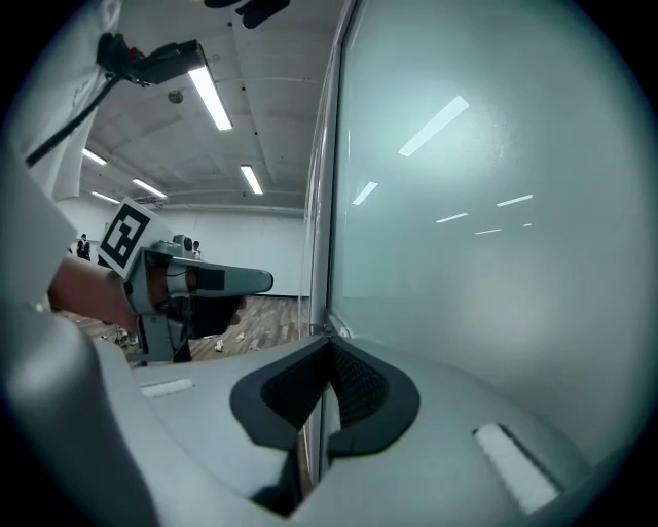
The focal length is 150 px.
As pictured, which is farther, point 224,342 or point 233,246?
point 233,246

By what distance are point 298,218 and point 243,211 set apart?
1605 mm

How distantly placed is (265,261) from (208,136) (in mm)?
3261

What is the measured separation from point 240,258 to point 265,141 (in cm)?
288.6

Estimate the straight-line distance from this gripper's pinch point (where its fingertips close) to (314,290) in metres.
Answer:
0.277

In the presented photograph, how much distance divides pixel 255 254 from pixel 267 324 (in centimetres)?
224.4

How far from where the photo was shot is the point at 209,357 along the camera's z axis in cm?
120.1

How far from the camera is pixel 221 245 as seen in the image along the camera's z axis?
3674 mm

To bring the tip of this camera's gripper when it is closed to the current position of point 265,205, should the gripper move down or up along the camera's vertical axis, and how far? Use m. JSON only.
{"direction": "up", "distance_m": 1.644}

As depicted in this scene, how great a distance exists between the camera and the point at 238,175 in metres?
3.481

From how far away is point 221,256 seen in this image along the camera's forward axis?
3.636 metres

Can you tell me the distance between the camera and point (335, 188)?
0.397 metres

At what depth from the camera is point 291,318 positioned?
8.647ft

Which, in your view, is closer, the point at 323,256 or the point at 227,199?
the point at 323,256

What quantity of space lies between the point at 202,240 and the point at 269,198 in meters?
2.265

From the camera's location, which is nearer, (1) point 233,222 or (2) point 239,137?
(2) point 239,137

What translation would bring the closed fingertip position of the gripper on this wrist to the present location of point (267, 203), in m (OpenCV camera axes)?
(-1.824, -1.708, 4.025)

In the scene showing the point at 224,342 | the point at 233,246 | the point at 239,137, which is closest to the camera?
the point at 224,342

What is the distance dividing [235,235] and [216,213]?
3.041ft

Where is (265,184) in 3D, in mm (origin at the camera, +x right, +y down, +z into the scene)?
(-1847, -2138, 3921)

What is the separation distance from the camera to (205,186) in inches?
140.91

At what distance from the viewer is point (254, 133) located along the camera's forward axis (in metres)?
2.430

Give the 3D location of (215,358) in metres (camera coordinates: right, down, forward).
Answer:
(-1.196, 1.008, 1.223)

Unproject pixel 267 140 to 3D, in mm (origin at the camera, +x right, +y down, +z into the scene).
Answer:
(-1337, -2527, 2649)

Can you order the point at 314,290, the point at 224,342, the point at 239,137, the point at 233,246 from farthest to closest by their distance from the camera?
1. the point at 233,246
2. the point at 239,137
3. the point at 224,342
4. the point at 314,290

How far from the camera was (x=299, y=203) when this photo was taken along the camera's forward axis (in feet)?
14.394
